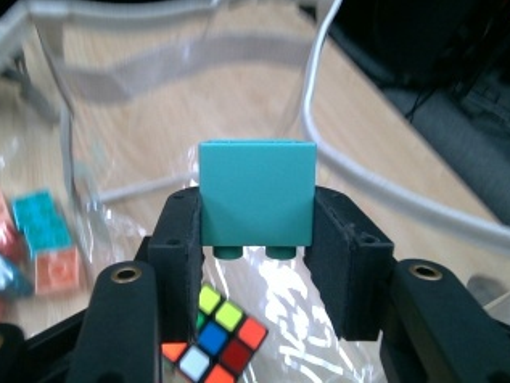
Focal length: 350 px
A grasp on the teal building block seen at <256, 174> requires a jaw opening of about 3 cm.
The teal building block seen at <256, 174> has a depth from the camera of 9 cm.
